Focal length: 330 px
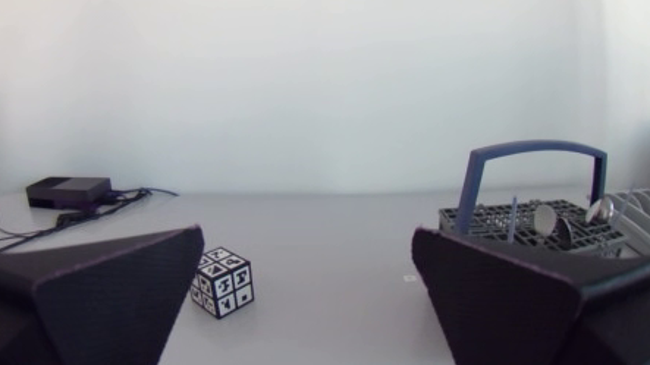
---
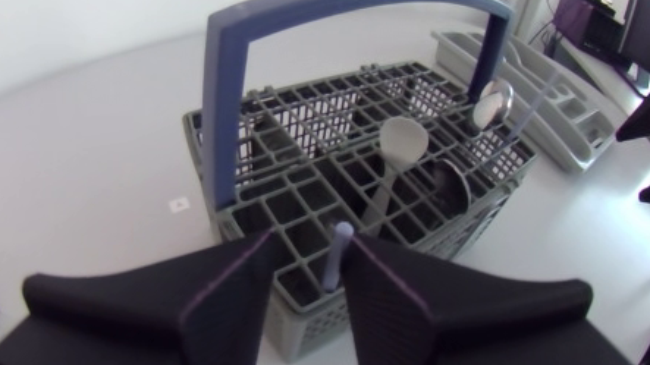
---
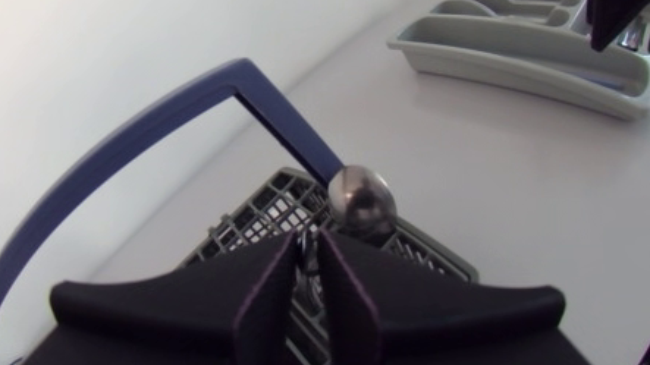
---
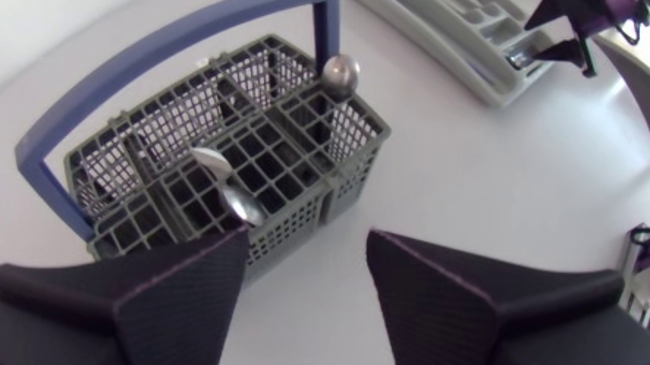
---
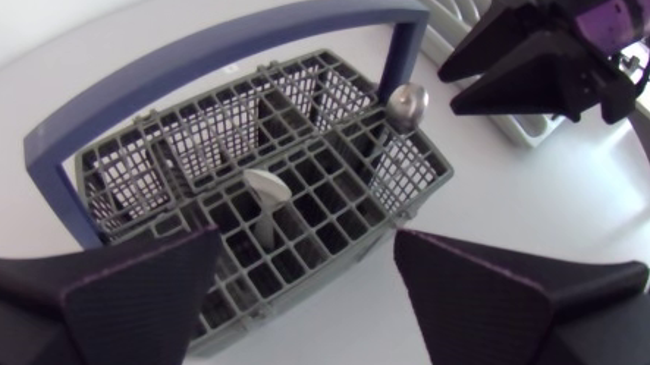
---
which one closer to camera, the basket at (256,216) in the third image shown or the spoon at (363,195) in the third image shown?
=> The spoon.
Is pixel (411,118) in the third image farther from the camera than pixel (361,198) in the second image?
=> Yes.
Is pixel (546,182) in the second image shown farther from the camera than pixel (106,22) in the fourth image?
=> No.
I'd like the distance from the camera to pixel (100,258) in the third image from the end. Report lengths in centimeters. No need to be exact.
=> 54 centimeters.
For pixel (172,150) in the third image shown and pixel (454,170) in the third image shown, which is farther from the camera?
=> Pixel (172,150) in the third image shown.
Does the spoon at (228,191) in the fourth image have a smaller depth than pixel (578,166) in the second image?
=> Yes.
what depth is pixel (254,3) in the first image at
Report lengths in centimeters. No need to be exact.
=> 70 centimeters.
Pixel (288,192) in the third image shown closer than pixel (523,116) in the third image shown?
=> Yes.
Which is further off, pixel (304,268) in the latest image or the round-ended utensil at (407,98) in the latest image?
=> The round-ended utensil at (407,98) in the latest image.
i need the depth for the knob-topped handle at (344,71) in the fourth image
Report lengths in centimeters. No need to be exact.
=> 23 centimeters.
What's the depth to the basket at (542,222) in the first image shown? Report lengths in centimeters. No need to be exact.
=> 31 centimeters.
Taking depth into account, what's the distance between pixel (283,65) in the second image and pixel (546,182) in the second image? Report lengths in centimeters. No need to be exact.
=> 42 centimeters.
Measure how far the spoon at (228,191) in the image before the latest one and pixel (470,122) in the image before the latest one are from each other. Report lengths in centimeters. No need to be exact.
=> 34 centimeters.
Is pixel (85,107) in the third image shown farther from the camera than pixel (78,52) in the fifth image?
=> Yes.
